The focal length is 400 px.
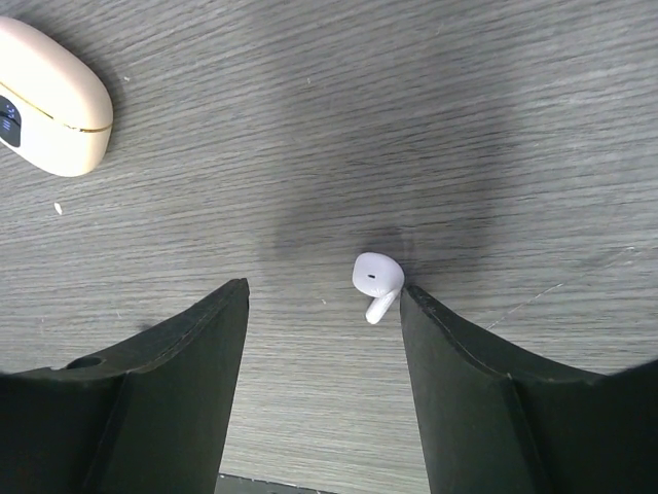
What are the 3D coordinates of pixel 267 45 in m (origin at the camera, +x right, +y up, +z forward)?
(-0.019, 0.062, 0.124)

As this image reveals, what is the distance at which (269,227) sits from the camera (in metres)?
0.156

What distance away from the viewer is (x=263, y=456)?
23.5cm

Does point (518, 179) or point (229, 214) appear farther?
point (229, 214)

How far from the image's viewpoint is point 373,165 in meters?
0.131

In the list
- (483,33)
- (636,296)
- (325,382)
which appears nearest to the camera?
(483,33)

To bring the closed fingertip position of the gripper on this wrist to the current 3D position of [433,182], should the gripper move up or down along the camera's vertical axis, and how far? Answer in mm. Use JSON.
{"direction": "up", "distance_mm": 38}

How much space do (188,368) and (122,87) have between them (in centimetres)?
11.2

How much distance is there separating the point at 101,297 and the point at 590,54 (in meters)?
0.229

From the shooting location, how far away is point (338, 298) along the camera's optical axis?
6.38 inches

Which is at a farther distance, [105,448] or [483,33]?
[483,33]

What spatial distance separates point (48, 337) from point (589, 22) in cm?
30.1

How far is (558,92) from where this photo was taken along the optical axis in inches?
4.19

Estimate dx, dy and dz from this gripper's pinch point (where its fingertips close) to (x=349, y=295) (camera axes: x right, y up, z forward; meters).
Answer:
(0.010, -0.002, 0.010)

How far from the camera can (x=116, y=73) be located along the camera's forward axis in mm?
145

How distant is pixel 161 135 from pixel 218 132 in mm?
25

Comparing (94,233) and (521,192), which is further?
(94,233)

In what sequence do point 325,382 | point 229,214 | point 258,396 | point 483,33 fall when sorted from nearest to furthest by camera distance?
point 483,33 < point 229,214 < point 325,382 < point 258,396

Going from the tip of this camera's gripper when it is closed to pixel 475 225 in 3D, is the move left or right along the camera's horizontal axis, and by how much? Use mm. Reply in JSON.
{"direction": "right", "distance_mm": 50}

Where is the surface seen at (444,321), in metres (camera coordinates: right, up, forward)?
(0.029, -0.019, 0.103)

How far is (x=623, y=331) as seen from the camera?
0.434 ft

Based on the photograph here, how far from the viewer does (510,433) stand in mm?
59

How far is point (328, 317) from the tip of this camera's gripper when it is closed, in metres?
0.022

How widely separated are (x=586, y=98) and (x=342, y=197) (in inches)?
2.98

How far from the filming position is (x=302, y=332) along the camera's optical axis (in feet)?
0.581

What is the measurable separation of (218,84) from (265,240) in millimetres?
59

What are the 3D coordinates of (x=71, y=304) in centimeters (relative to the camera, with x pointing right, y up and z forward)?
(-14.4, -3.2, 22.1)
